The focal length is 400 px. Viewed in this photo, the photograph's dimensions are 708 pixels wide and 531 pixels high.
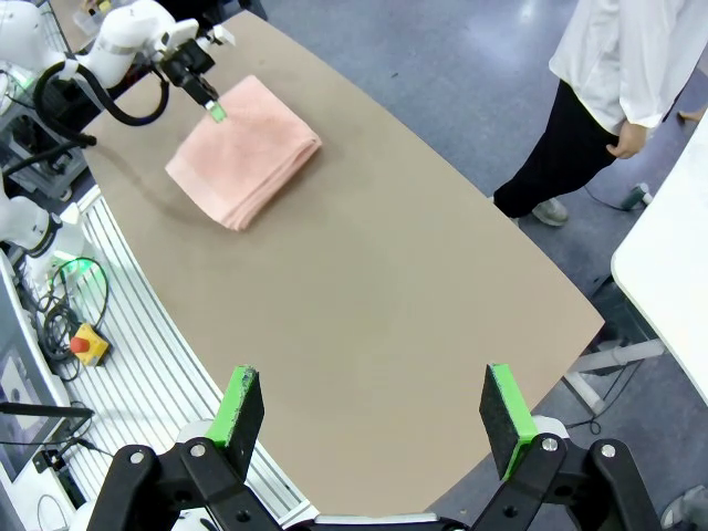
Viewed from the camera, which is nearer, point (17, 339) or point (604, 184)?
point (17, 339)

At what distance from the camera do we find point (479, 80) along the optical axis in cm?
188.0

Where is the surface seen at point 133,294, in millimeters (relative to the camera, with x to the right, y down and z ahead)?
(-540, 54, 868)

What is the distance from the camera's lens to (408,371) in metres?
0.641

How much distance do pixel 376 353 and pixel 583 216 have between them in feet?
4.899

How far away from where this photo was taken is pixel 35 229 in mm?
736

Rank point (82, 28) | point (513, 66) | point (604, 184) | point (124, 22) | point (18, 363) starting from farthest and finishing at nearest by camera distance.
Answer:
point (513, 66) → point (604, 184) → point (82, 28) → point (18, 363) → point (124, 22)

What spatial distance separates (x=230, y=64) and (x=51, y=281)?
2.372 ft

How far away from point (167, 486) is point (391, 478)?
580 millimetres

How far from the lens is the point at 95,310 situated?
0.864 m

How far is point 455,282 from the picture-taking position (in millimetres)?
678

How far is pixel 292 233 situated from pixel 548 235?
1342mm

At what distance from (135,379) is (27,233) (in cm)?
44.3

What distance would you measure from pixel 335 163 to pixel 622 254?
60.2cm

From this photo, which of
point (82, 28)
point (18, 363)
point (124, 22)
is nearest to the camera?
point (124, 22)

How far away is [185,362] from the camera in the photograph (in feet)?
2.653

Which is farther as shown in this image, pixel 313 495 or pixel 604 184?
pixel 604 184

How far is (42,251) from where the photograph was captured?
0.784 metres

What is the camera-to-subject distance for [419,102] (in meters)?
1.855

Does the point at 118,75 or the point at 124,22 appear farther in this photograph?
the point at 118,75

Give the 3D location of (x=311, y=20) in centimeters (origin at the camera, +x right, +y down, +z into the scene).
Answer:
(-27.5, -154.6, 211.3)

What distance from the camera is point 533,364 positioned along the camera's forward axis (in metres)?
0.627

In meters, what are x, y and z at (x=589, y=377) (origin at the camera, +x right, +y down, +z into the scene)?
(0.978, 0.442, 1.447)
